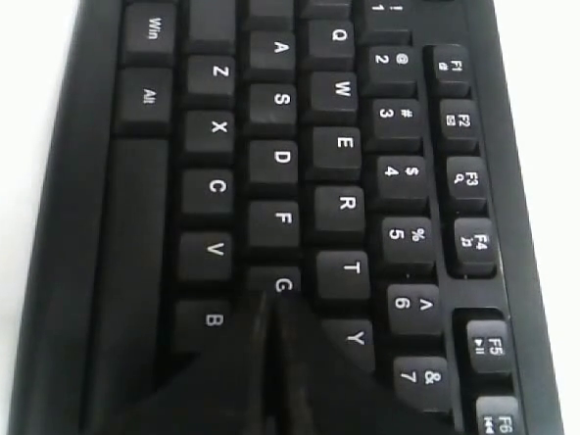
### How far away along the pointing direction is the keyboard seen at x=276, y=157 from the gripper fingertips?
Estimated 0.038 m.

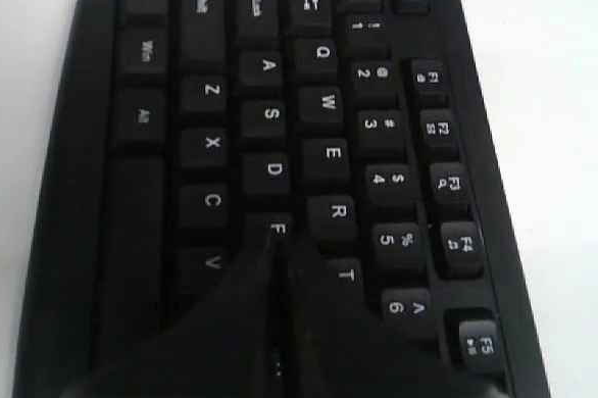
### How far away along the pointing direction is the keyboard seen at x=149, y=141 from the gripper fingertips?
Estimated 0.045 m.

